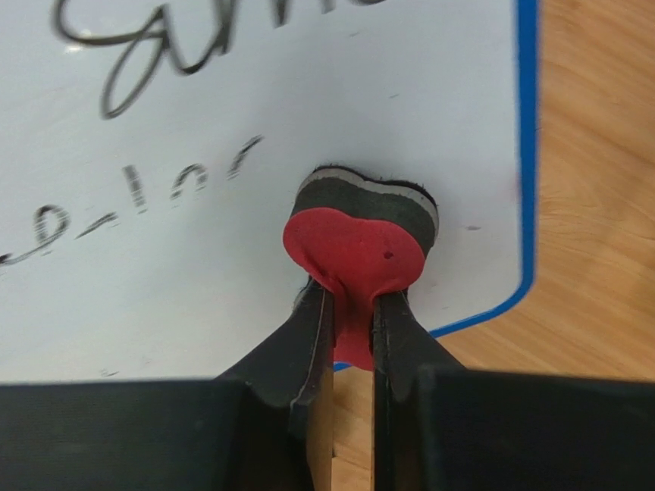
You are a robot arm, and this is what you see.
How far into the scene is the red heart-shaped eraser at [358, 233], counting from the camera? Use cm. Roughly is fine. 12 cm.
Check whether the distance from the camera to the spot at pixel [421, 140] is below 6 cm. No.
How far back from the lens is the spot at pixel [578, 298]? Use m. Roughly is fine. 0.23 m.
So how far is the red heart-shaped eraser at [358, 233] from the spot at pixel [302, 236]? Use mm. 15 mm.
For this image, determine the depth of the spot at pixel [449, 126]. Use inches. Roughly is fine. 5 in.
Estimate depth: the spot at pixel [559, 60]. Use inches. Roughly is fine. 10 in.
